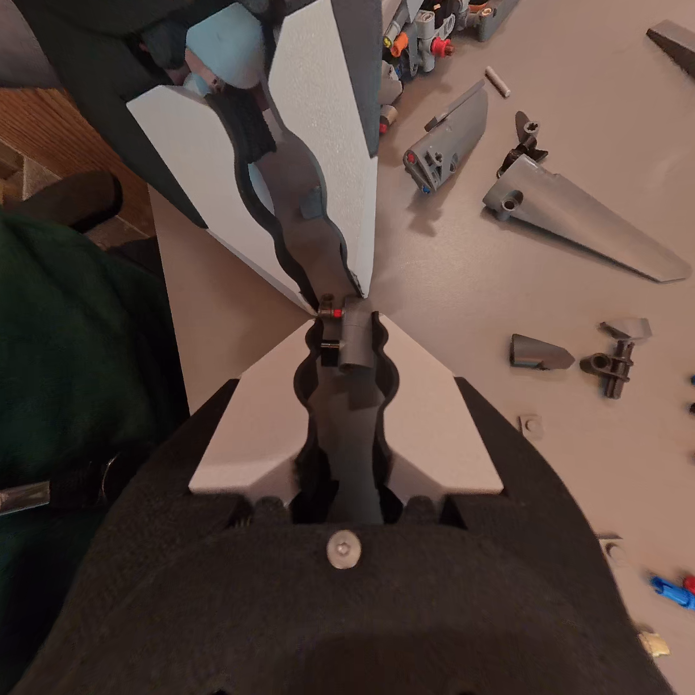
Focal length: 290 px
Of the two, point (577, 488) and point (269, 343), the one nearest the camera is point (577, 488).
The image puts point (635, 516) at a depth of 11 cm.
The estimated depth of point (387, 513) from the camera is 13 cm.
